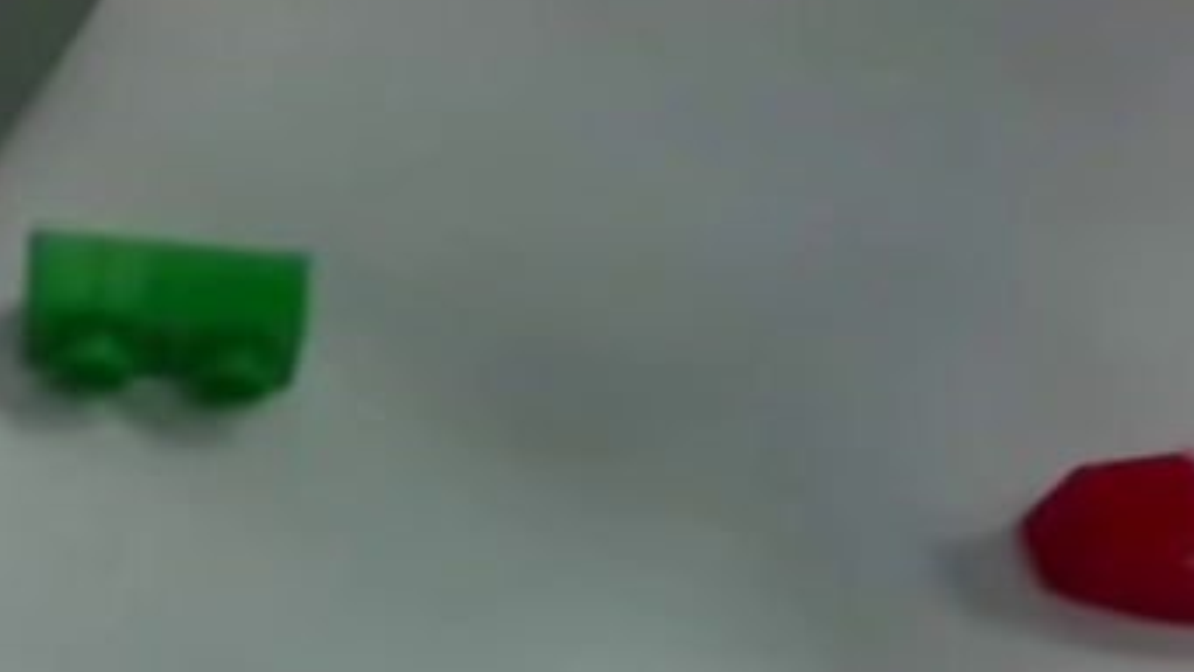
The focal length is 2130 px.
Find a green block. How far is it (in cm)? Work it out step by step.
Pixel: (124, 309)
Edges: (28, 308), (303, 332)
Apparent size = √((303 - 28)² + (332 - 308)²) = 276 px
True size ≈ 3.0 cm
Distance from the camera = focal length · true size / apparent size = 2130 · 3.0 / 276 = 23.2 cm
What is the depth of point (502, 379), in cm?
25.3
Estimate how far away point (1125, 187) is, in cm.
27.4
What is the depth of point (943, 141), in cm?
27.3
